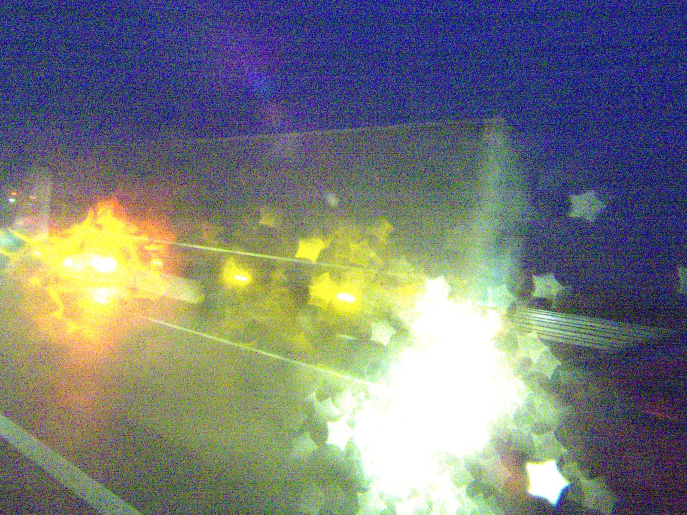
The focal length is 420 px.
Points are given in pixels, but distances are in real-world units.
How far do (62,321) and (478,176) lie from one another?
7.09 meters

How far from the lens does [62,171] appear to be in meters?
13.8

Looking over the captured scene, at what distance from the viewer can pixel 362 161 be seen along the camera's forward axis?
7664mm

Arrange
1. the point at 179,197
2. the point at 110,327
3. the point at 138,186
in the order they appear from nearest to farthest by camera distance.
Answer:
1. the point at 110,327
2. the point at 179,197
3. the point at 138,186

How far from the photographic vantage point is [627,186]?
6228mm

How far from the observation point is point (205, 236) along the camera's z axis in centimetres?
982

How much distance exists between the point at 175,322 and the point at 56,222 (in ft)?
26.9

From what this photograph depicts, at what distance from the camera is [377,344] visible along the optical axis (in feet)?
23.2

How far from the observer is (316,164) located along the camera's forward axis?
8241mm

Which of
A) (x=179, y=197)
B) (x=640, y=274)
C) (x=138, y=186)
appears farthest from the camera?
(x=138, y=186)

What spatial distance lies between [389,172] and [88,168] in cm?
988

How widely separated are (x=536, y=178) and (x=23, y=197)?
1571cm

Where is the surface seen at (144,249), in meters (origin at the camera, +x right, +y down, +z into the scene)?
(-5.01, -0.19, 10.92)

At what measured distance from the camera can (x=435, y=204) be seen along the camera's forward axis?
6.77 metres

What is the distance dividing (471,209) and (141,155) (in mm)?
9011

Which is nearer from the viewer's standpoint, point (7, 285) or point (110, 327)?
point (110, 327)

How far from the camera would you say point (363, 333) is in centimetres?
735

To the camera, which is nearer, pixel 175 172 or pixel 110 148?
pixel 175 172

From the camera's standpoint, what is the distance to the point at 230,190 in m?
9.49

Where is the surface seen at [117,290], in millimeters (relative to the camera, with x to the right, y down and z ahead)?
(-6124, 867, 11729)

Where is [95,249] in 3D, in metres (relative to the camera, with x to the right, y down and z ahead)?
(-7.12, -0.19, 12.46)

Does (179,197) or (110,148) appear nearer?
(179,197)

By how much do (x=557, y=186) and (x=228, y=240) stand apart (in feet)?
21.6
